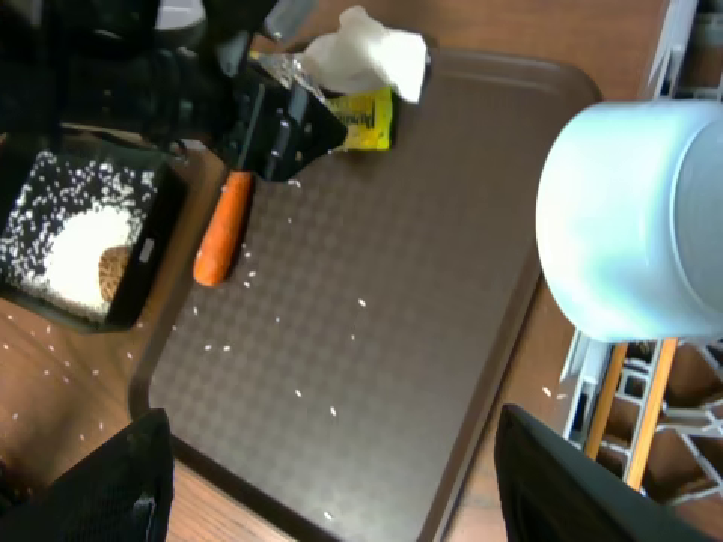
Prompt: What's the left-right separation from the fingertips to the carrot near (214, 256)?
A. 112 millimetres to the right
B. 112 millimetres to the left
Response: B.

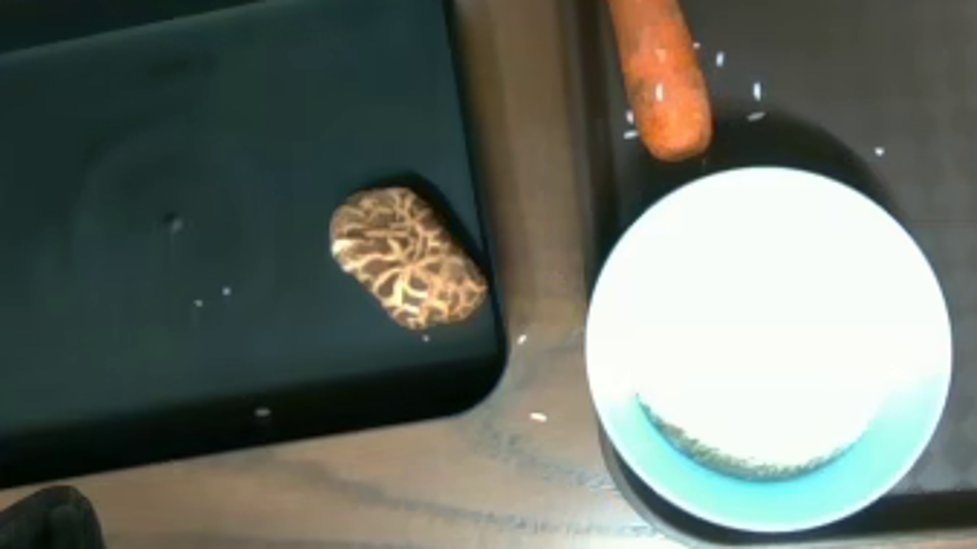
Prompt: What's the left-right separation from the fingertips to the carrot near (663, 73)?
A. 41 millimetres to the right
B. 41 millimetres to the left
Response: A.

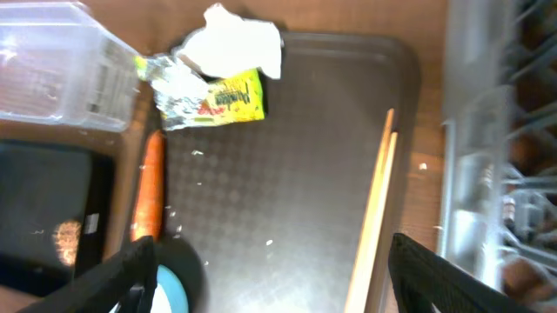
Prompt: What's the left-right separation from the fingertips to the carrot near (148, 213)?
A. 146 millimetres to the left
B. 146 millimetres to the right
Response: A.

